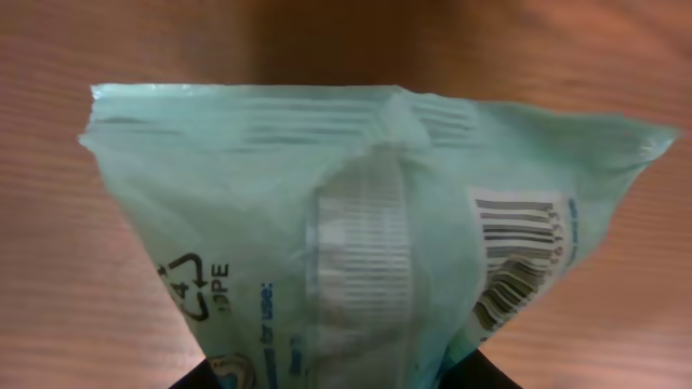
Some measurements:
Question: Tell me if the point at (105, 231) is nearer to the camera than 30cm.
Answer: yes

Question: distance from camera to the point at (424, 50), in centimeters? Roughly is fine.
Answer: ~14cm

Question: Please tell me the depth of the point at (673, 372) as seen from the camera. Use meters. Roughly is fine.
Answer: ~0.23m

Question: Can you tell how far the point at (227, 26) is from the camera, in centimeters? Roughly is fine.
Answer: ~13cm

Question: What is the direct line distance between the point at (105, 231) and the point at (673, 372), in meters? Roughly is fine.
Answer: ~0.34m

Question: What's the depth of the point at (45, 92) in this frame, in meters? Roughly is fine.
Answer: ~0.12m

